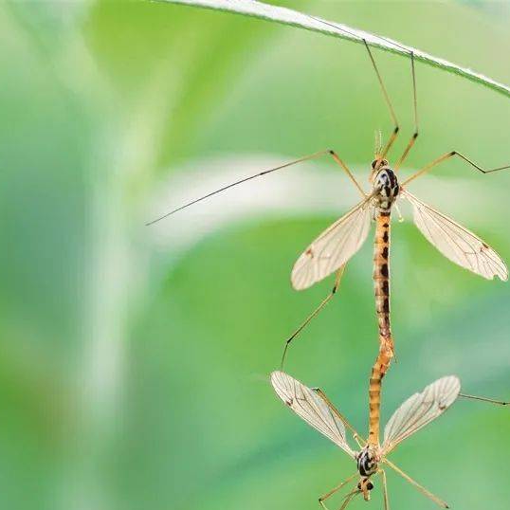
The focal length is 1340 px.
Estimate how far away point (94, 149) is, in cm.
14.9
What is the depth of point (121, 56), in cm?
14.2
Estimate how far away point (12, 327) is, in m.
0.18
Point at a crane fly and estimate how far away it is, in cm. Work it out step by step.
Position in the image: (379, 213)
Edge pixels: (281, 365), (413, 54)
Size in the image = √((413 − 281)² + (365 − 54)²) = 338 px
Real size ≈ 3.3 cm
Distance = focal length × real size ÷ size in the image = 1340 × 3.3 ÷ 338 = 13.1 cm
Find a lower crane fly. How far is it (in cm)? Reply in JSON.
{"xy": [381, 450], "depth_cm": 13.5}
